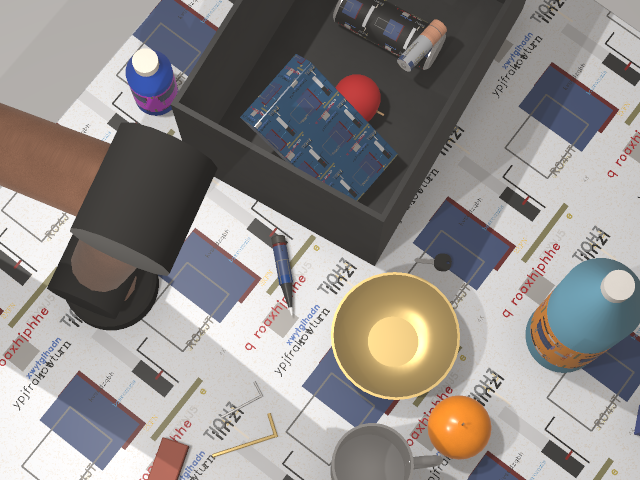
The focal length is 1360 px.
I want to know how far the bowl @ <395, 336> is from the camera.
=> 1.61 m
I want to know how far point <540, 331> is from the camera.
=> 1.51 m
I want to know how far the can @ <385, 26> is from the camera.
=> 1.65 m
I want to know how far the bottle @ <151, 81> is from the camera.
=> 1.58 m
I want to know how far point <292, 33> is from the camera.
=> 1.70 m
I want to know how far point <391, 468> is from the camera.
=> 1.57 m
